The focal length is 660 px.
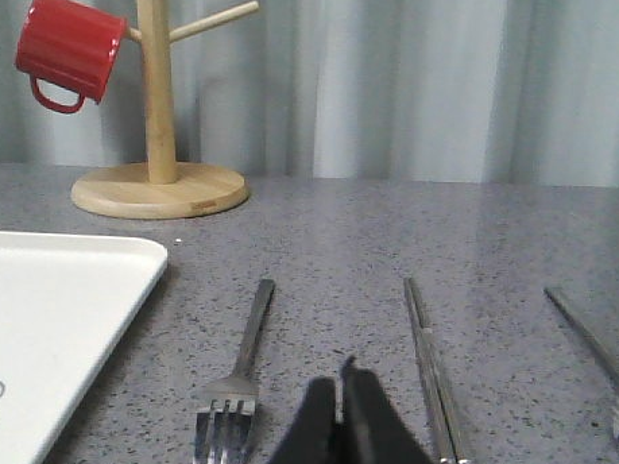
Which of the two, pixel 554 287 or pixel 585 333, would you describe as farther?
pixel 554 287

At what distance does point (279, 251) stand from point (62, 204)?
206 millimetres

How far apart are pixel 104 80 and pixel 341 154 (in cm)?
23.7

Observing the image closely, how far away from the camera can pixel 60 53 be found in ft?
1.70

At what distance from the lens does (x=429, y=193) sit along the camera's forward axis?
63.0 centimetres

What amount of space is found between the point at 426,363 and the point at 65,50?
0.37 meters

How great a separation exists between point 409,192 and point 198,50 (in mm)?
241

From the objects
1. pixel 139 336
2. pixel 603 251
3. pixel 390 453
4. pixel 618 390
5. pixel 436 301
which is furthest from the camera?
pixel 603 251

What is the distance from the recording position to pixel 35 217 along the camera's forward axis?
0.53 metres

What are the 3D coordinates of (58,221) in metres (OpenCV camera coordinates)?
(-0.193, -0.008, 0.522)

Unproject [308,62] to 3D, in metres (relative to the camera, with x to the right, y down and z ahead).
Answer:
(-0.001, -0.162, 0.641)

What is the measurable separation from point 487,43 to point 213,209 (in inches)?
11.69

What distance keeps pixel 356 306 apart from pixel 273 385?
0.315 feet

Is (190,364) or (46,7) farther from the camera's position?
(46,7)

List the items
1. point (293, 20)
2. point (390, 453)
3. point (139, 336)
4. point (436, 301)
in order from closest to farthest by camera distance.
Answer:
point (390, 453), point (139, 336), point (436, 301), point (293, 20)

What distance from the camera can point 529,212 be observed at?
585 mm

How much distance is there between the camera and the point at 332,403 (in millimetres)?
101

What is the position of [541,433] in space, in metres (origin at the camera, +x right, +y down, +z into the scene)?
(0.100, 0.087, 0.283)

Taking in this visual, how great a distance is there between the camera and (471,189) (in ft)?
2.13

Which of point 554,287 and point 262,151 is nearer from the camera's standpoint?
point 554,287

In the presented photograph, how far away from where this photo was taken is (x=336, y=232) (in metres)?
0.52

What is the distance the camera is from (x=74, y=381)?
1.025ft

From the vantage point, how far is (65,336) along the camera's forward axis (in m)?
0.35
